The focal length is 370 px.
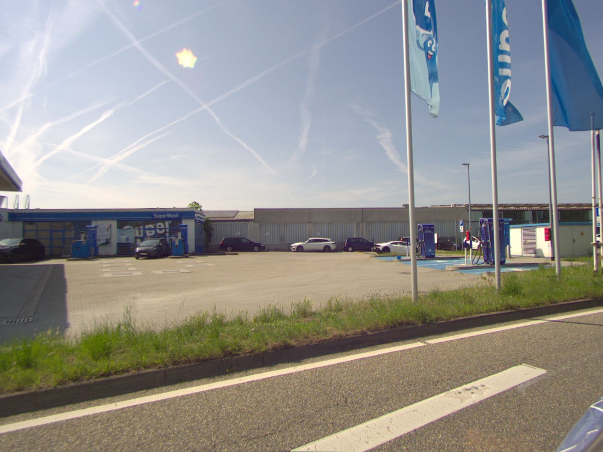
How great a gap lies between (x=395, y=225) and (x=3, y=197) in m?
42.3

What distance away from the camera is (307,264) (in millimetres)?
22576

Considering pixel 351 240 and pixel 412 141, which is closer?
pixel 412 141

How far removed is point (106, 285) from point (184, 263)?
30.6 ft

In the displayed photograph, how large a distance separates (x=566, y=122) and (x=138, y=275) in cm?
1592

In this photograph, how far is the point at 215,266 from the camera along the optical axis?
20041 millimetres

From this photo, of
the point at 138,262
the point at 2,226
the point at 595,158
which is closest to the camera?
the point at 595,158

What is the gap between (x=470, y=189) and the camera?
25593 millimetres

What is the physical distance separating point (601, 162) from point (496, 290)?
6234mm

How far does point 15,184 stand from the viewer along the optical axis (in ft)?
75.9

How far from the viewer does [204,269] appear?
60.1 ft

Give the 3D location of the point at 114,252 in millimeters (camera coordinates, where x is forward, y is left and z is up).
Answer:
(31359, 15634, -2158)

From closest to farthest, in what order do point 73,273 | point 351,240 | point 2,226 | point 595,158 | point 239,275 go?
point 595,158 < point 239,275 < point 73,273 < point 2,226 < point 351,240

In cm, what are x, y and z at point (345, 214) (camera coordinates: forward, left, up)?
(4187, -486, 120)

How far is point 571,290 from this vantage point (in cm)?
745

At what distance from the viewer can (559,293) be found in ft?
24.1

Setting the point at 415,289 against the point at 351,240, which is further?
the point at 351,240

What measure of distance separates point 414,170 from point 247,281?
8.39 meters

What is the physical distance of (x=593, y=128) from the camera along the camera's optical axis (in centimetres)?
971

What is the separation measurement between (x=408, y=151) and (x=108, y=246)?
1201 inches

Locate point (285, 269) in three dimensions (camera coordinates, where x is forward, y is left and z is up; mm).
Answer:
(19205, 825, -2129)

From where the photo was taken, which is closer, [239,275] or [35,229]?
[239,275]

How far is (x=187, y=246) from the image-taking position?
30673 mm
